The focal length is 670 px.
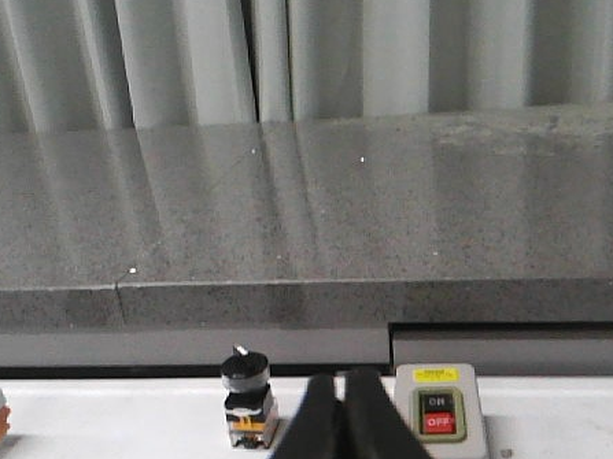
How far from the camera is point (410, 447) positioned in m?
0.09

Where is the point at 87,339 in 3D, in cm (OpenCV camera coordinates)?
(-19.2, 9.6, 60.3)

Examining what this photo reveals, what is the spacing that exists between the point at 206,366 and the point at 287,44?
25.78 inches

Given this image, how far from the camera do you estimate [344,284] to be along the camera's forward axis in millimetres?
529

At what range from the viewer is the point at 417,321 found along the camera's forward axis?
0.53 meters

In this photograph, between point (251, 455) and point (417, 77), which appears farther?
point (417, 77)

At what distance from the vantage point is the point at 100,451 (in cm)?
51.7

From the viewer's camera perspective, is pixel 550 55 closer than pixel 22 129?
Yes

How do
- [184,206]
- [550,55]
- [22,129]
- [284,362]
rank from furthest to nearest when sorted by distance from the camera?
[22,129] > [550,55] > [184,206] > [284,362]

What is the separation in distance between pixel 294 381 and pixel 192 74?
28.13 inches

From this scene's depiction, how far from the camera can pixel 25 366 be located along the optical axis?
62.7 cm

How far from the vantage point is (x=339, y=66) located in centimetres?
113.0

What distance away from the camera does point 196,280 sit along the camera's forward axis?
0.56 meters

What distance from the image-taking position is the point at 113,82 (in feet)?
3.86

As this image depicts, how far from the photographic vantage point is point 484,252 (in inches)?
21.71

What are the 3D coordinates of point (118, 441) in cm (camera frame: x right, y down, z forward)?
(-14.4, 16.3, 52.6)

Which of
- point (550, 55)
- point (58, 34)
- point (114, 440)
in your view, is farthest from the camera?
point (58, 34)

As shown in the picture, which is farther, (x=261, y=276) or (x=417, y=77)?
(x=417, y=77)

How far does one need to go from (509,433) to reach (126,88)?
3.057 feet

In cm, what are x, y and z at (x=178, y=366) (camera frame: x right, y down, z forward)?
(-11.2, 12.1, 60.0)

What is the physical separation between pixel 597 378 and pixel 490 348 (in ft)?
0.28

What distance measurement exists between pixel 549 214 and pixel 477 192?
94 mm

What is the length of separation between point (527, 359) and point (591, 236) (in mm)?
118
